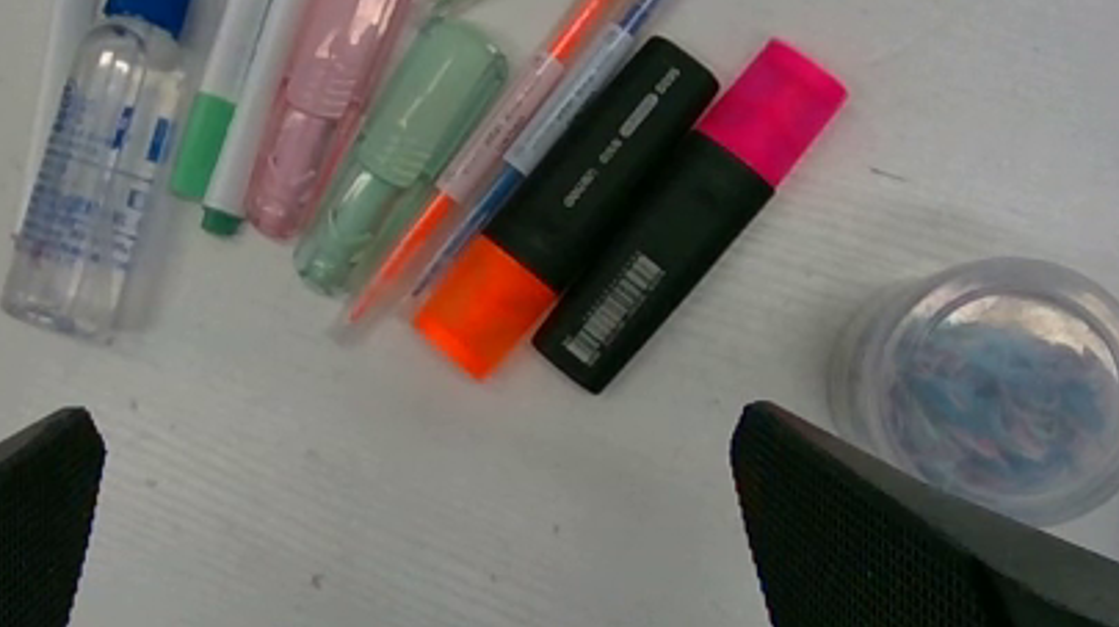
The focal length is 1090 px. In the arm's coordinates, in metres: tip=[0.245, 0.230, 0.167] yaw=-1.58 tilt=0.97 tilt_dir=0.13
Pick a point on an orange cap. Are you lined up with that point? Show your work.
Orange cap: at (493, 302)
Where the gripper would land if it went straight down: (529, 386)
Offset right in the picture ≈ -0.008 m
Offset up in the picture ≈ 0.023 m
Picture right, in the arm's axes = (cos(yaw), sin(yaw)) = (cos(-1.58), sin(-1.58)) = (-0.009, -1.000)
Picture up, in the arm's axes = (-sin(yaw), cos(yaw)) = (1.000, -0.009)
Move = offset right * picture right + offset up * picture up = -0.008 * (-0.009, -1.000) + 0.023 * (1.000, -0.009) = (0.023, 0.008) m
New position = tip + move = (0.245, 0.230) + (0.023, 0.008) = (0.268, 0.238) m
Length of the move = sqrt(0.023^2 + 0.008^2) = 0.024 m
Lined up (within 0.02 m)? 0.024 >= 0.02, so no
